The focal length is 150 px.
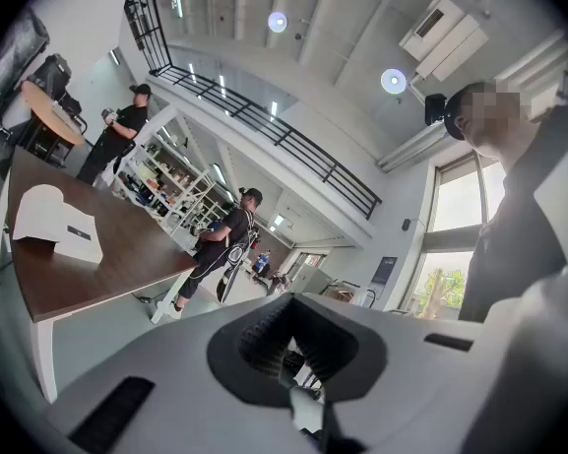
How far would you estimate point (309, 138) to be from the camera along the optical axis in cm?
306.1

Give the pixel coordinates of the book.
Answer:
(56,225)

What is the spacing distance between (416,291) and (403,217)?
48.53 inches

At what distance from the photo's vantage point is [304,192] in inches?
101.58

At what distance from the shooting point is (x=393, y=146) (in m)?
3.163

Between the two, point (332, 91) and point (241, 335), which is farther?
point (332, 91)

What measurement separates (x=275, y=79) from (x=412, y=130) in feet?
13.233

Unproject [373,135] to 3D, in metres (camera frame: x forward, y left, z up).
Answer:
(3.165, -2.388, 2.432)

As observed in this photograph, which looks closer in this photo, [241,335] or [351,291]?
[241,335]

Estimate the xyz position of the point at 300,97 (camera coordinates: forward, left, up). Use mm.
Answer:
(3155, -424, 3491)

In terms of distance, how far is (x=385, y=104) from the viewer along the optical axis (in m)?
2.556

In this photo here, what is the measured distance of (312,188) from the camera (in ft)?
8.526

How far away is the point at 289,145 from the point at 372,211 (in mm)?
2385

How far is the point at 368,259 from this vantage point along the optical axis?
91.50 inches

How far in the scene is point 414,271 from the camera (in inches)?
62.75

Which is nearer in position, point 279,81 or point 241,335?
point 241,335

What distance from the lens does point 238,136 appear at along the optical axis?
2500 millimetres

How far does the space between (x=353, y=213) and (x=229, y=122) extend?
2970 millimetres
